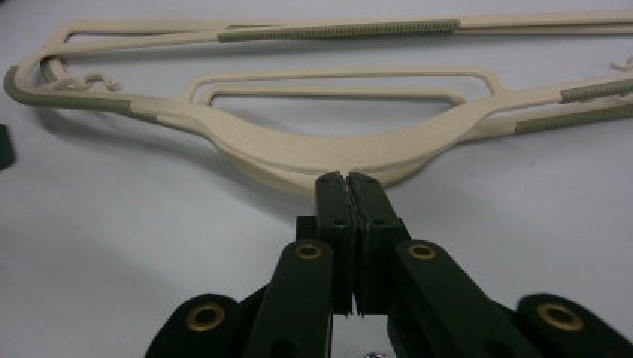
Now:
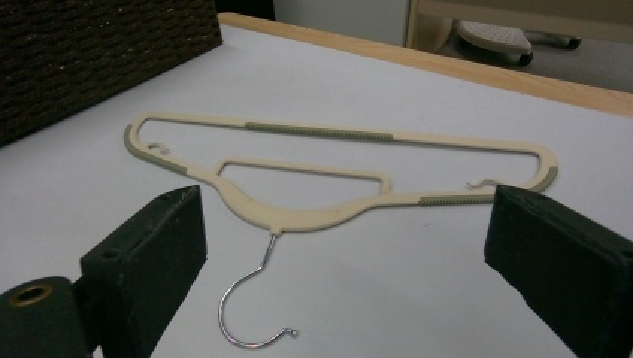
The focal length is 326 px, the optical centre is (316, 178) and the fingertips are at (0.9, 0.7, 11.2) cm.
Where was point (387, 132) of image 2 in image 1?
[447, 18]
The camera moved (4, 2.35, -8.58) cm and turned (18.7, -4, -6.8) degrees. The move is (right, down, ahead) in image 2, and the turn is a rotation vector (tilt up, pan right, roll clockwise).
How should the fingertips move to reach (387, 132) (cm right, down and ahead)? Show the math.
Match in image 1: (447, 18)
Lens distortion: small
Corrected for the turn = (447, 18) rotated by (-18.7, 4, 6.8) degrees = (472, 149)
Parallax in x = 472 − 387 = 85 px
Pixels from centre = 472 − 316 = 156 px
Depth = (focal length × move right − pixels from centre × move ahead) ÷ parallax = (326 × 4 − 156 × (-8.58)) ÷ 85 = (1304 − (-1338.48)) ÷ 85 = 2642.48 ÷ 85 = 31.1 cm
Right of the camera = (x − centre x) × depth ÷ focal length = (387 − 316) × 31.1 ÷ 326 = 6.8 cm
Down from the camera = (y − centre y) × depth ÷ focal length = (132 − 178) × 31.1 ÷ 326 = -4.4 cm
From the fingertips = (right, down, depth) − fingertips = (6.8, -4.4, 31.1) − (0.9, 0.7, 11.2) = (5.9, -5.1, 19.9) cm
Between the fingers? no
